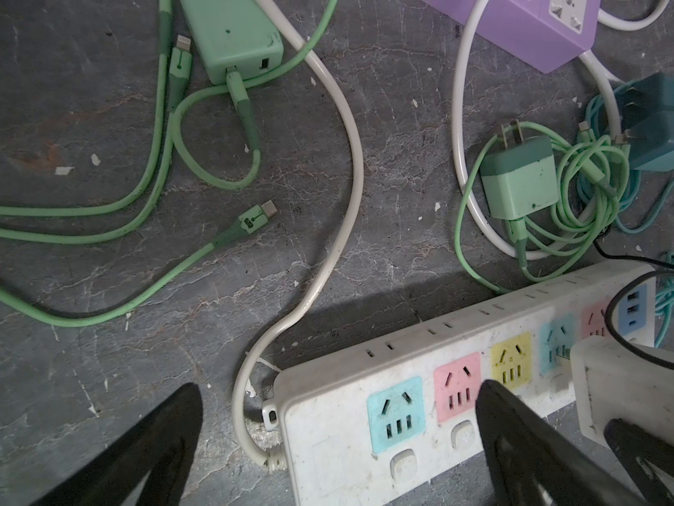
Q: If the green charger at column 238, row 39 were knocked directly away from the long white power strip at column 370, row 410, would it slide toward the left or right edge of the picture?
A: Left
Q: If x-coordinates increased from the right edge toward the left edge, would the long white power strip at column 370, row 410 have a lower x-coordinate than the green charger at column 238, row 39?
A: Yes
